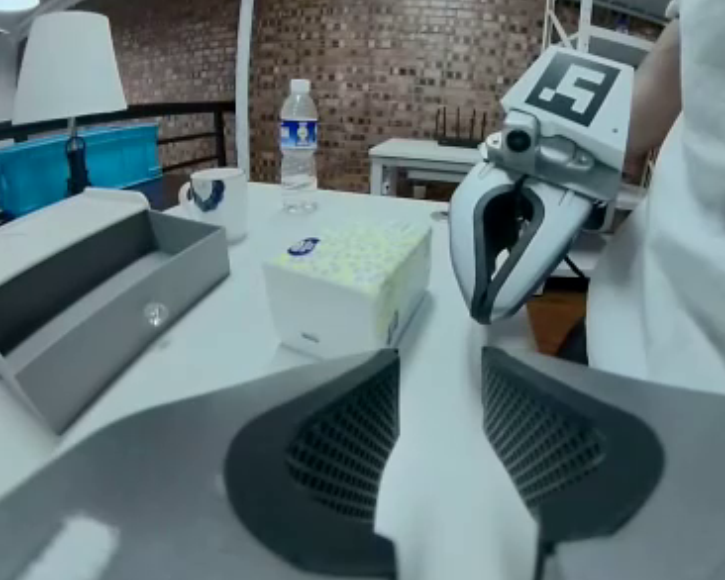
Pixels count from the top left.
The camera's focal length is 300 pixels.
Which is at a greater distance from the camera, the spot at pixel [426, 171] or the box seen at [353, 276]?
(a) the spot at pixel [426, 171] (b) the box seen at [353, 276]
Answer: a
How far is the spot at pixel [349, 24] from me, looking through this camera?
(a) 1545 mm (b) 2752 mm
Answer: a
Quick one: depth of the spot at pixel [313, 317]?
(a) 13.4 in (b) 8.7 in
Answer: b
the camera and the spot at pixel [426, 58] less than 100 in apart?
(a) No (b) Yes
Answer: b
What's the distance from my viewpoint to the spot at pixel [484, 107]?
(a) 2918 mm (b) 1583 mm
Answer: b
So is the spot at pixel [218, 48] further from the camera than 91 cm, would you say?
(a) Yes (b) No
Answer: a
